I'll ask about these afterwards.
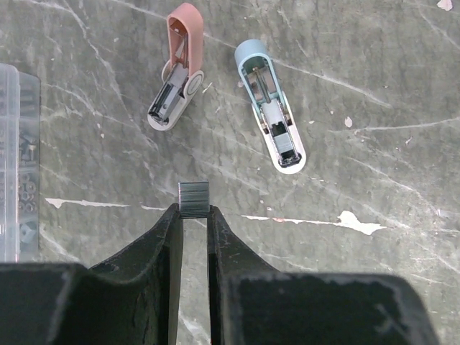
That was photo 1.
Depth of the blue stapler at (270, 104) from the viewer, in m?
It's about 0.249 meters away.
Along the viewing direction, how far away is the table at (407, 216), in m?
Roughly 0.255 meters from the viewpoint.
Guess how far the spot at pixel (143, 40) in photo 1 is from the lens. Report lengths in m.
Close to 0.287 meters.
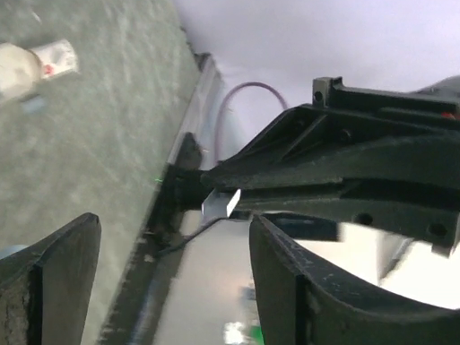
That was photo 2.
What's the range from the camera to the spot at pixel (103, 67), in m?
0.449 meters, roughly.
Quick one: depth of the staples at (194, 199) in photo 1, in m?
Depth: 0.130 meters.
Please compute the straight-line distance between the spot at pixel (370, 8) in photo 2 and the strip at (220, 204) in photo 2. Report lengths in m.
0.556 meters
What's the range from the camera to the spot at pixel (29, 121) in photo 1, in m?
The depth is 0.297 meters.
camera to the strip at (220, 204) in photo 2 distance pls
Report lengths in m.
About 0.194 meters.
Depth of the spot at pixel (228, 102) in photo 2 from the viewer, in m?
About 0.839 meters.
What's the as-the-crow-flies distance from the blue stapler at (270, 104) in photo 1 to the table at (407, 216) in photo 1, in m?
Best guess: 0.141 meters.
